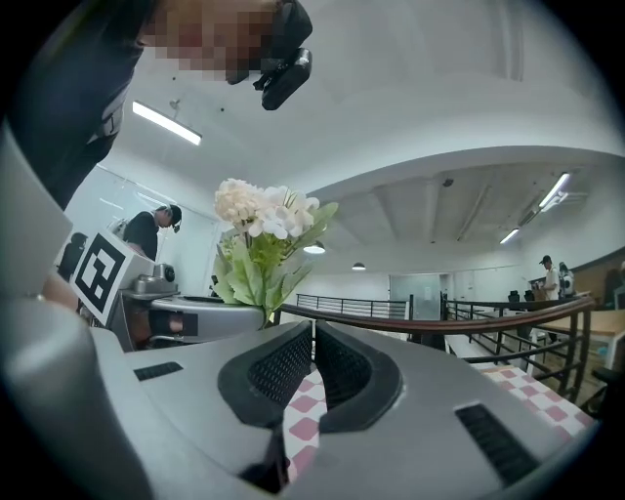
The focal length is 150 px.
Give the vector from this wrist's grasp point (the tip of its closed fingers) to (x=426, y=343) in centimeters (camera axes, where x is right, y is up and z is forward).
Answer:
(61.8, -46.7, 50.0)

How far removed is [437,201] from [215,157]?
5.557 m

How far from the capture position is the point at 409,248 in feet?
18.908

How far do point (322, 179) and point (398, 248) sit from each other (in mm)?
5842

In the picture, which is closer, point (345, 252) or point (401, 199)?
point (401, 199)

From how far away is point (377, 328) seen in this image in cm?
84.8

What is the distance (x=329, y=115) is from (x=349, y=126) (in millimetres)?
726

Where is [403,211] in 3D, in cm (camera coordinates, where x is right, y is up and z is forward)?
(265.3, 109.3, 392.3)

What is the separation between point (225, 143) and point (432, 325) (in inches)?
157.95

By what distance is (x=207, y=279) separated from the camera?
2624 mm

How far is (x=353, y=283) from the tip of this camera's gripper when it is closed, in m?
7.196

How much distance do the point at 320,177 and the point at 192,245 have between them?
275.7 cm

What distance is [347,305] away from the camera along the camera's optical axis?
6.591 m

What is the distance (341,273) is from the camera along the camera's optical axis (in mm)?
7233

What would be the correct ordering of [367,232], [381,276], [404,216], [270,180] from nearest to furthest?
[270,180] → [404,216] → [367,232] → [381,276]

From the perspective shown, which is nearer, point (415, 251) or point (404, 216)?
point (404, 216)

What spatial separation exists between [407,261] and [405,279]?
1.057 meters

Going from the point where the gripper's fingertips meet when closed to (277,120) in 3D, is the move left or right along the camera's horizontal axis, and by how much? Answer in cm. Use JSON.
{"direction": "left", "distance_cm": 62.9}

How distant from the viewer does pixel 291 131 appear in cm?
226.6

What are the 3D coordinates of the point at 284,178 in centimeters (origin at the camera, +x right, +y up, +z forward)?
(-44.0, 103.9, 204.3)

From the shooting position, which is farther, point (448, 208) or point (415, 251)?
point (415, 251)

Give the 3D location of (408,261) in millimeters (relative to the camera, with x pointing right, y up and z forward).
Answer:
(4062, -561, 5714)

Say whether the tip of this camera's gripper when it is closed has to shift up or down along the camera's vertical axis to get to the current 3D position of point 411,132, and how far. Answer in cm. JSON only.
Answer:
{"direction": "up", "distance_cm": 113.8}

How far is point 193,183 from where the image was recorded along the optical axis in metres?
2.504

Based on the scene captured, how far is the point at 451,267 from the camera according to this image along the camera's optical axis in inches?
181.98

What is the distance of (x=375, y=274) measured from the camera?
6.460 meters

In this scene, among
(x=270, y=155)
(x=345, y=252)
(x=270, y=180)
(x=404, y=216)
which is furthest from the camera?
(x=345, y=252)
